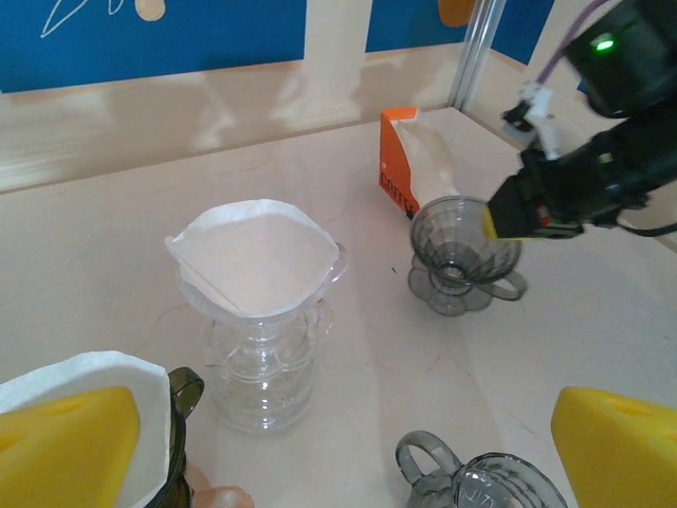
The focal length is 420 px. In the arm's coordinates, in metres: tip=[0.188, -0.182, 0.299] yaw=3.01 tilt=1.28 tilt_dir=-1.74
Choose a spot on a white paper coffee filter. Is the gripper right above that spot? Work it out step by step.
White paper coffee filter: at (90, 370)
Spot straight below the gripper: below the picture
Offset right in the picture ≈ -0.119 m
Offset up in the picture ≈ 0.071 m
Picture right, in the arm's axes = (cos(yaw), sin(yaw)) = (cos(3.01), sin(3.01)) = (-0.991, 0.131)
Picture up, in the arm's axes = (-sin(yaw), cos(yaw)) = (-0.131, -0.991)
Move = offset right × picture right + offset up × picture up = -0.119 × (-0.991, 0.131) + 0.071 × (-0.131, -0.991) = (0.109, -0.086) m
Goal = tip + move = (0.188, -0.182) + (0.109, -0.086) = (0.297, -0.268) m
Distance to move = √(0.109² + (-0.086)²) = 0.139 m
Lined up (within 0.02 m)? 0.139 ≥ 0.02, so no
